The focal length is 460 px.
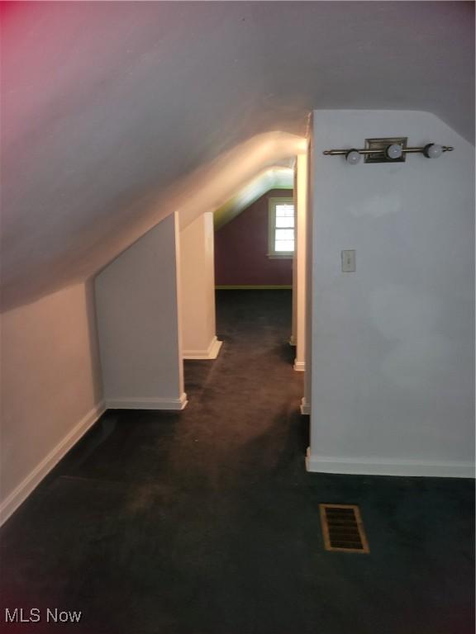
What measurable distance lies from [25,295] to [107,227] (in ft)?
1.56

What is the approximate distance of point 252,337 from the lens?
530cm

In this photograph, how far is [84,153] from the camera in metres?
1.25

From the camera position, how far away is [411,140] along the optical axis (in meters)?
2.14

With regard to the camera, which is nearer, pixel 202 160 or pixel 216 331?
pixel 202 160

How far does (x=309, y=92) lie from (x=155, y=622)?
2029 mm

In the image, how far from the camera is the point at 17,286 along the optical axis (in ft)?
6.02

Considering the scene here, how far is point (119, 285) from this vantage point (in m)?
3.09

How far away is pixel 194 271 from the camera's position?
4320mm

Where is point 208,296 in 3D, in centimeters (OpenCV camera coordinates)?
(-29, -20, 457)

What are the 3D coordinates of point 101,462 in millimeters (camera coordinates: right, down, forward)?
(-744, 793, 2496)

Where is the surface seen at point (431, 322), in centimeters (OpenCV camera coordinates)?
(95, 3, 225)

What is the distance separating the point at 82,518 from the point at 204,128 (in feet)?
5.65

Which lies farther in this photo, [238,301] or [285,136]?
[238,301]

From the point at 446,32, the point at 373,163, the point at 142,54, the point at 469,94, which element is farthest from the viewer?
the point at 373,163

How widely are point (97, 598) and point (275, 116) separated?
2.15 meters

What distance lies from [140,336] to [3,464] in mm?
1291

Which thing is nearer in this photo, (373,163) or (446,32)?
(446,32)

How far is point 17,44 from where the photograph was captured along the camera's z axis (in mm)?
814

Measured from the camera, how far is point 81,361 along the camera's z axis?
2.85 meters

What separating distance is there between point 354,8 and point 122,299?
2.31 meters

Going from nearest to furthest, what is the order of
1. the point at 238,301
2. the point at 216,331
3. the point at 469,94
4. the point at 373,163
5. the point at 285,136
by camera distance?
the point at 469,94
the point at 373,163
the point at 285,136
the point at 216,331
the point at 238,301

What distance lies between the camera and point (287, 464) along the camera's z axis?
2.46 metres
